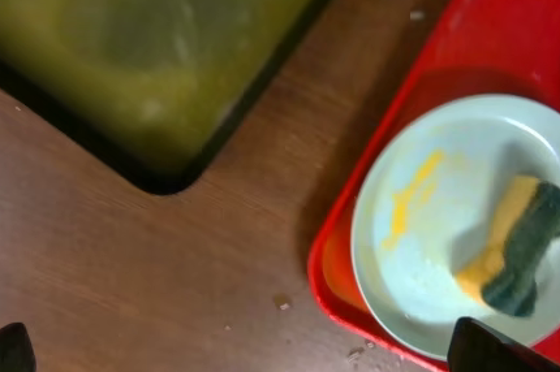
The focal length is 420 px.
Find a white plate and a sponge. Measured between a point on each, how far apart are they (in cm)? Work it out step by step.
White plate: pixel (499, 135), depth: about 29.8 cm
Sponge: pixel (537, 215), depth: about 28.2 cm
Difference in the image plane: about 5.8 cm
Depth difference = 29.8 - 28.2 = 1.6 cm
Straight-line distance = sqrt(difference in the image plane^2 + depth difference^2) = sqrt(5.8^2 + 1.6^2) = 6.0 cm
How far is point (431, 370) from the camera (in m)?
0.321
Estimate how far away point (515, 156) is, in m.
0.302
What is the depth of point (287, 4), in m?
0.273
